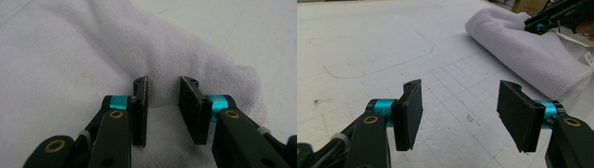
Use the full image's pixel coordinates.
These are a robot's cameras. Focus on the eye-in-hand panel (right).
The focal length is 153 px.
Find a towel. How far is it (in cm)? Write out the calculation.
Pixel: (524, 45)
Opposite edges: (480, 9), (580, 89)
Size in pixels = √((580 - 480)² + (89 - 9)²) = 128 px
True size ≈ 18.4 cm
Distance = focal length × true size / size in pixels = 153 × 18.4 / 128 = 22.0 cm
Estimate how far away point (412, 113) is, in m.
0.081
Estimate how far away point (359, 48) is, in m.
0.209
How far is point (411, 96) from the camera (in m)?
0.081
